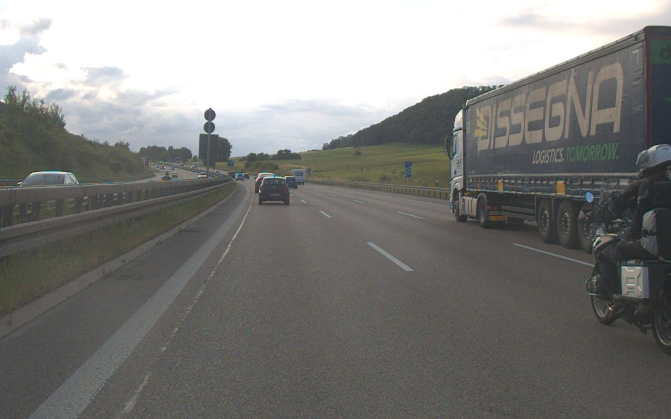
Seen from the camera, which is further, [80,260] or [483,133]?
[483,133]

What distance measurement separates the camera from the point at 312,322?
892 cm

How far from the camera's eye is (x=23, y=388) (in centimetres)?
594

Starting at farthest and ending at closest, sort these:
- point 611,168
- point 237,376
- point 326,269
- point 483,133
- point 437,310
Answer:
point 483,133, point 611,168, point 326,269, point 437,310, point 237,376

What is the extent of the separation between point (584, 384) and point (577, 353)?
3.59 feet

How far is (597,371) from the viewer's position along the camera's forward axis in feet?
22.4

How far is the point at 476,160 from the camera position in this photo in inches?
1060

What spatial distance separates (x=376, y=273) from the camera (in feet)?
43.9

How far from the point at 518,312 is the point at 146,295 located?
4.63m

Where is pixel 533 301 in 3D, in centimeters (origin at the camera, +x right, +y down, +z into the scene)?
(251, 111, 1065)

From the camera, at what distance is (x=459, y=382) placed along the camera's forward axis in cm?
639

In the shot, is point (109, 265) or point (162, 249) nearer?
point (109, 265)

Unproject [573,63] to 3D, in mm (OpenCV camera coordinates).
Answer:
(5197, -3064, 18214)

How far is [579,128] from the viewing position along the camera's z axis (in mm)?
17879

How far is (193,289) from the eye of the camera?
36.6 feet

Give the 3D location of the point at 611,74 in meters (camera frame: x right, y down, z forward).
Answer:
(5.35, -2.49, 16.18)

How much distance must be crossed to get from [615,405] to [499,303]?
4.62 meters

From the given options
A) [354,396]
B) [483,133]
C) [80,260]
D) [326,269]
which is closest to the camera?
[354,396]

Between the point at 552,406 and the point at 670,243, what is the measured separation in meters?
2.17

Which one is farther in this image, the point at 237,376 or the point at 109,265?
the point at 109,265

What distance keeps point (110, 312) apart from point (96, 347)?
184 centimetres

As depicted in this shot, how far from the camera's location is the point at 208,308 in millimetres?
9762

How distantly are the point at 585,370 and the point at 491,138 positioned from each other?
18.5m
